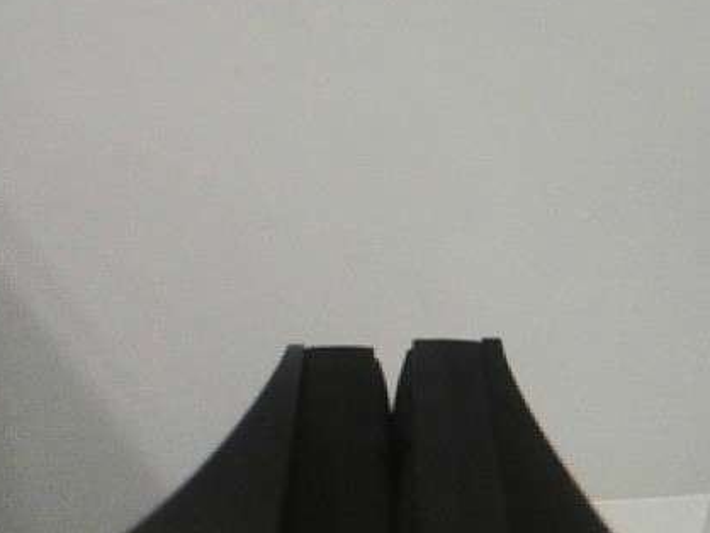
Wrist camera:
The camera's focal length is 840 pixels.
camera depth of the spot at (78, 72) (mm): 794
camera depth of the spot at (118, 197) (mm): 806
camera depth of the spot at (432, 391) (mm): 98
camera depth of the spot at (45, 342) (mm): 811
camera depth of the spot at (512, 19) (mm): 823
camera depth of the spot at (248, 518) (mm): 80
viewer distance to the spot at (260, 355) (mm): 828
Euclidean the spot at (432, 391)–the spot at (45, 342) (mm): 775
